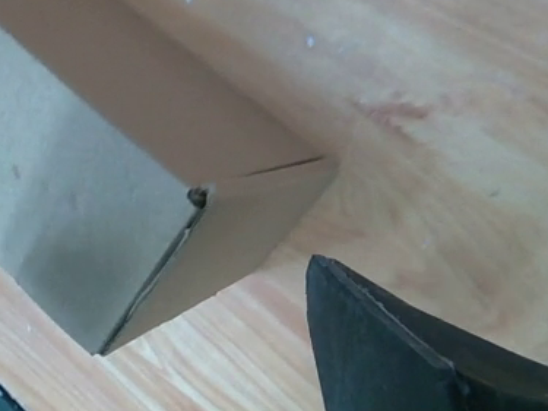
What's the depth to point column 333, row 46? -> 209 millimeters
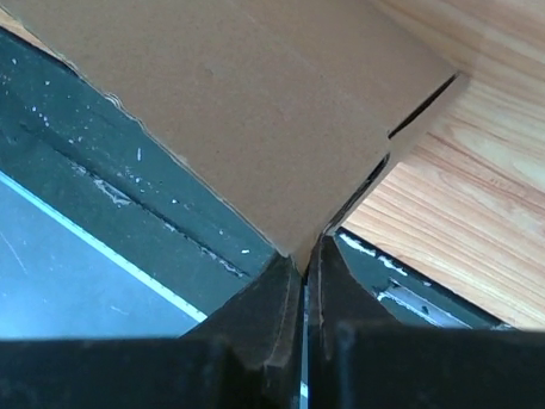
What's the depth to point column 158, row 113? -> 133 millimeters
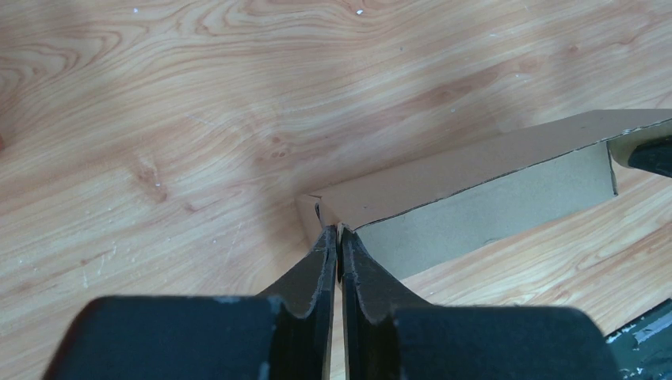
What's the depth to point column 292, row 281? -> 87 millimeters
